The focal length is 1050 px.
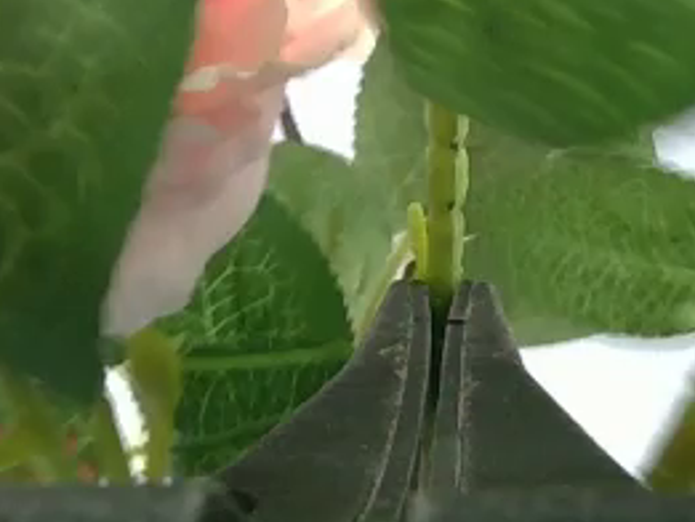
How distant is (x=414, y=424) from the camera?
96mm

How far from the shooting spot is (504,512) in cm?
3.4

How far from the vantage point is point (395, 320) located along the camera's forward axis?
128 millimetres

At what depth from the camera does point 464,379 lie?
106 millimetres

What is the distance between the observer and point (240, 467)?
89 mm

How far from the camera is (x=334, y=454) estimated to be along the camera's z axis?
3.52 inches

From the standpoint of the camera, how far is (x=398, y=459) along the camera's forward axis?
0.287 ft
